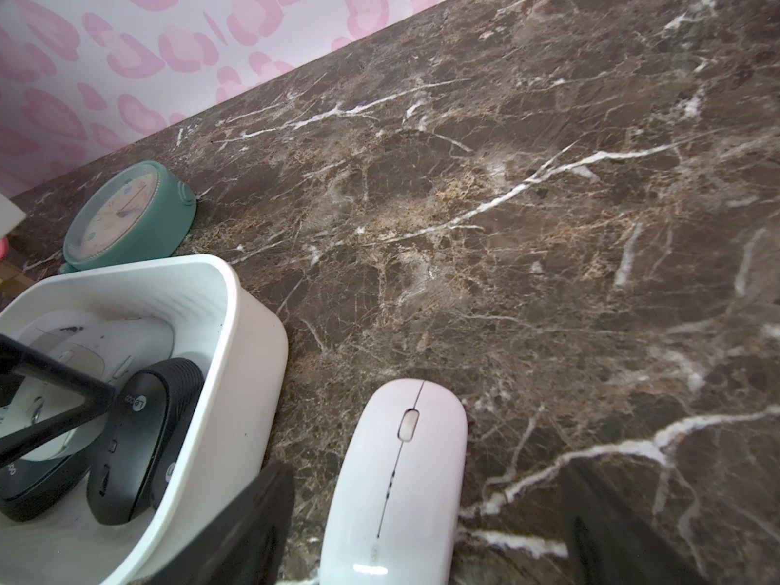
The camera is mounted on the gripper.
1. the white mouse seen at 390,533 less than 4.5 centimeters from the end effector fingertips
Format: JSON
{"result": false}
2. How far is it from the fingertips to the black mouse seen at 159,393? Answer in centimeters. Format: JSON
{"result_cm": 21}
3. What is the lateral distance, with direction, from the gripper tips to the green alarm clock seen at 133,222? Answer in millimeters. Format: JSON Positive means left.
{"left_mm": 274}
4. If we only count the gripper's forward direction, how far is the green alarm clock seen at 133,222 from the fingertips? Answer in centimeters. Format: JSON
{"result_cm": 24}
